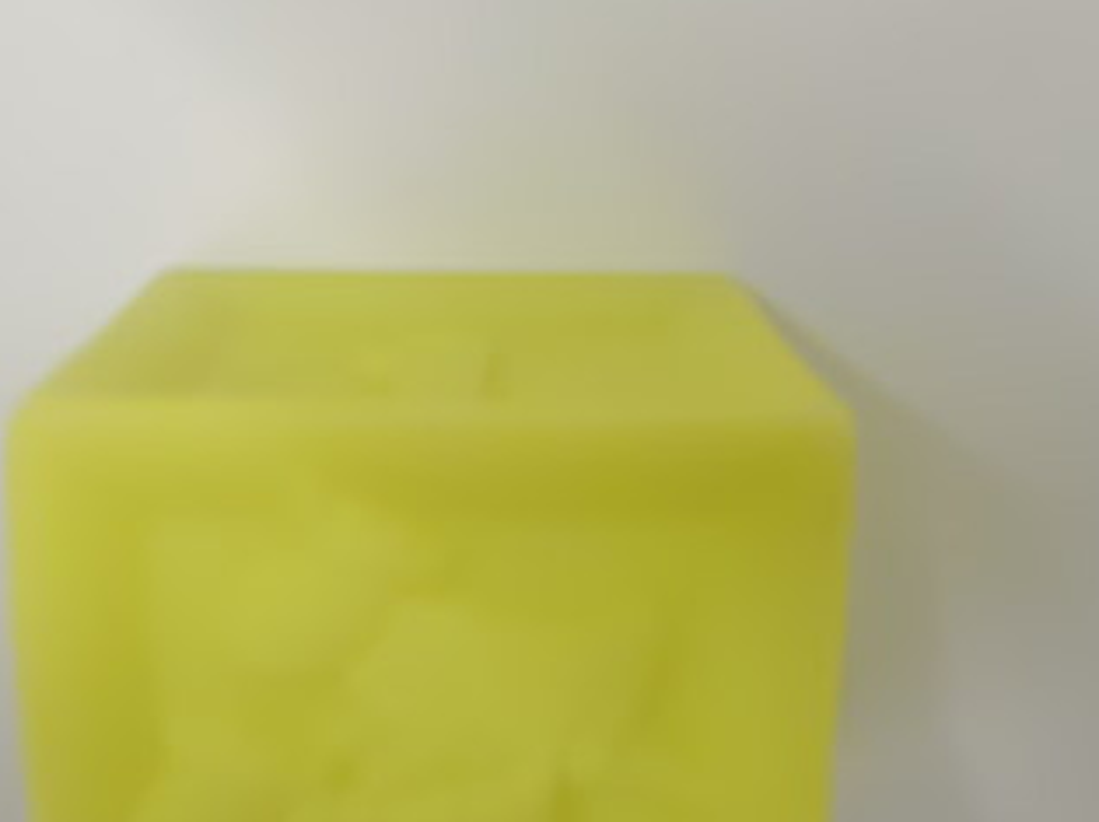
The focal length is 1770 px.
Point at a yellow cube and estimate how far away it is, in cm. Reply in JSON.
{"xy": [432, 578], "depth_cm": 11.7}
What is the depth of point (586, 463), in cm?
11.5
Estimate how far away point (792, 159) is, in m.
0.161
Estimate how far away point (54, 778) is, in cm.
12.0
